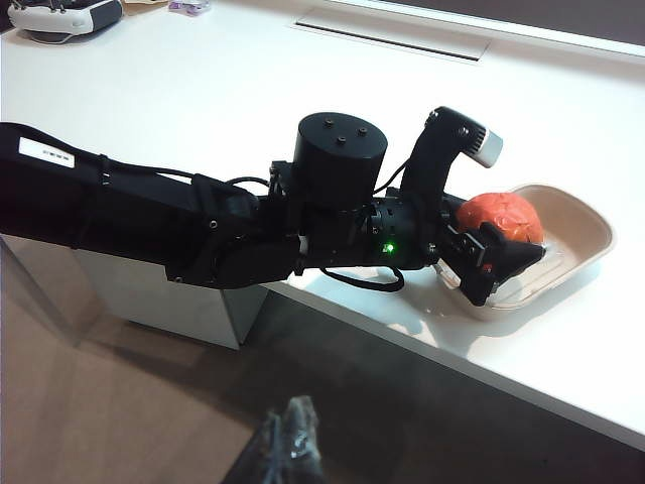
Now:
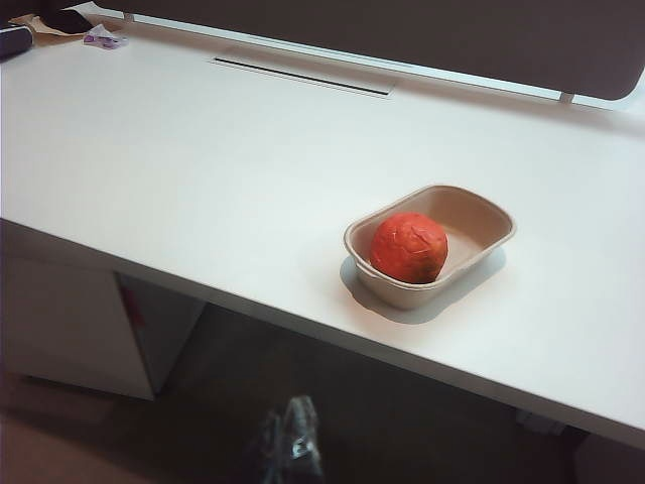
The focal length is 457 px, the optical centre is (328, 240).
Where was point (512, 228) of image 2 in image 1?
[611, 241]
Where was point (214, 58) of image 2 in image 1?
[295, 23]
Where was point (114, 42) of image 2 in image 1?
[197, 9]
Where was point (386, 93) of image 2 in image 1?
[476, 58]
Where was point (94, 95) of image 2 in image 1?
[182, 71]
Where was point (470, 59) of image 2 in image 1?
[576, 17]
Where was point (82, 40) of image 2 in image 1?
[167, 7]
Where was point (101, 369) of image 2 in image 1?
[193, 320]
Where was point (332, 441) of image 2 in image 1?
[401, 400]
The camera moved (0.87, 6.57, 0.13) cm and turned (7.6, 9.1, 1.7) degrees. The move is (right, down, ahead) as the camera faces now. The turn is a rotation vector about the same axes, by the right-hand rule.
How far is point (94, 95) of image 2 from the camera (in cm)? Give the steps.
In image 1: (182, 71)
Lens distortion: small
Without the rotation = (182, 71) rotated by (-7.6, -9.1, -1.7) degrees = (100, 134)
Disparity in y = 134 − 95 = 39 px
Pixels from centre = 134 − 240 = -106 px
Depth = (focal length × move down − pixels from centre × move ahead) ÷ disparity = (457 × 6.57 − (-106) × 0.13) ÷ 39 = (3002.49 − (-13.78)) ÷ 39 = 3016.27 ÷ 39 = 77.3 cm
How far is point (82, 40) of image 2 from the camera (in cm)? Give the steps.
In image 1: (167, 7)
Lens distortion: small
Without the rotation = (167, 7) rotated by (-7.6, -9.1, -1.7) degrees = (86, 71)
Disparity in y = 71 − 40 = 31 px
Pixels from centre = 71 − 240 = -169 px
Depth = (focal length × move down − pixels from centre × move ahead) ÷ disparity = (457 × 6.57 − (-169) × 0.13) ÷ 31 = (3002.49 − (-21.97)) ÷ 31 = 3024.46 ÷ 31 = 97.6 cm
